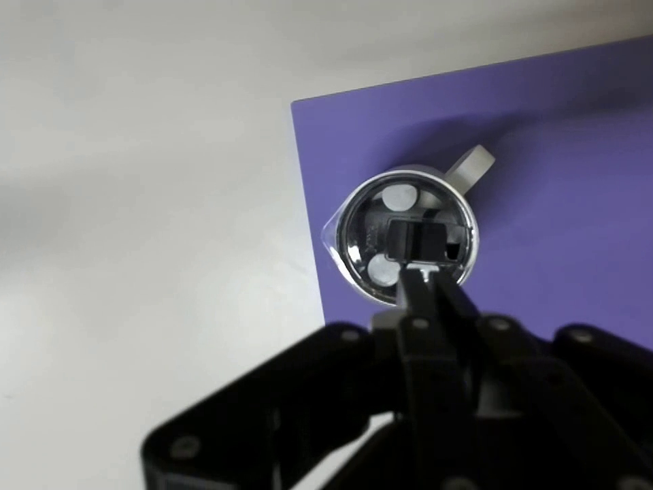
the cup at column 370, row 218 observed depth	31.2 cm
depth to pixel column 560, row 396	9.1 cm
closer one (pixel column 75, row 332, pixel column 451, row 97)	pixel column 451, row 97
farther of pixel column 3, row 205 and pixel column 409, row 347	pixel column 3, row 205
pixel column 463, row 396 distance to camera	9.2 cm
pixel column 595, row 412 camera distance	8.7 cm
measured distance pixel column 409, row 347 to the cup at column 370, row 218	20.2 cm
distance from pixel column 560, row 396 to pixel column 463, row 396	1.8 cm
